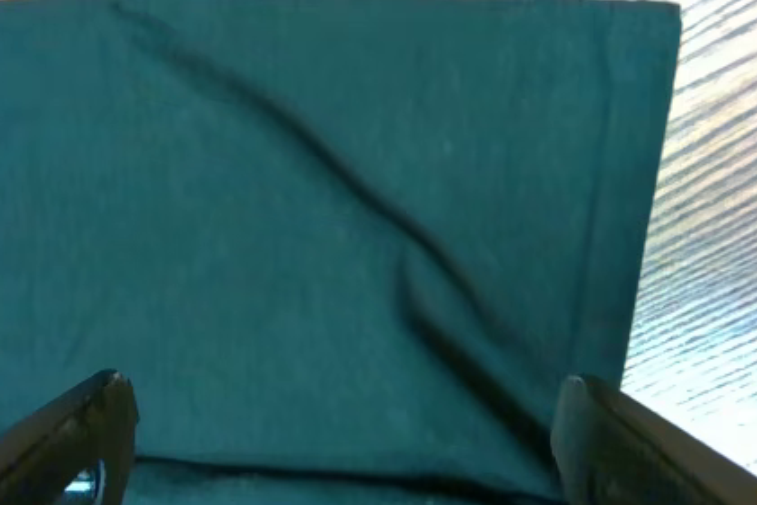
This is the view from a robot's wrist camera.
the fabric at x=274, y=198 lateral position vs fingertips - 1 inch to the left.
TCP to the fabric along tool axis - 6 inches.
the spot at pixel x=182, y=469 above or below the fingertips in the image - Below.
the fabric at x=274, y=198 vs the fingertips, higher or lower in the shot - Higher.
